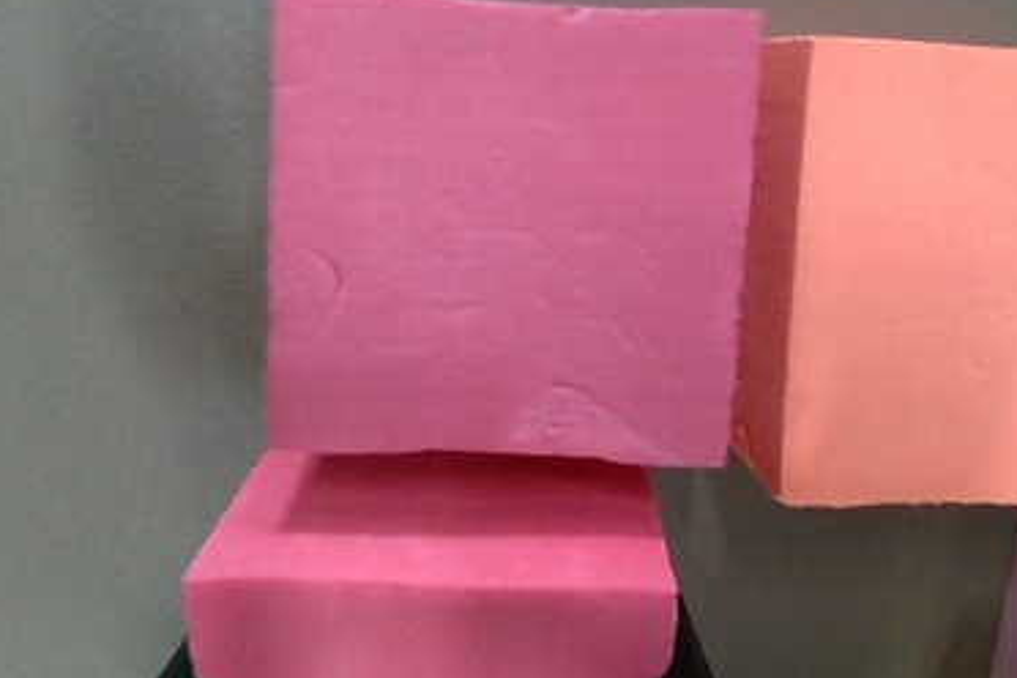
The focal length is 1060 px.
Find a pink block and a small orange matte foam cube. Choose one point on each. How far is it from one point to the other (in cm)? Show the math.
Pink block: at (512, 181), depth ≈ 12.9 cm
Small orange matte foam cube: at (991, 261), depth ≈ 13.0 cm
Gap in the image plane ≈ 6.0 cm
Depth gap = 13.0 − 12.9 = 0.1 cm
Straight-line distance = √(gap in the image plane² + depth gap²) = √(6.0² + 0.1²) = 6.0 cm
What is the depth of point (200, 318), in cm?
18.9
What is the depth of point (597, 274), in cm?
13.1
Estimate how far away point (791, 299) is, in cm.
13.1
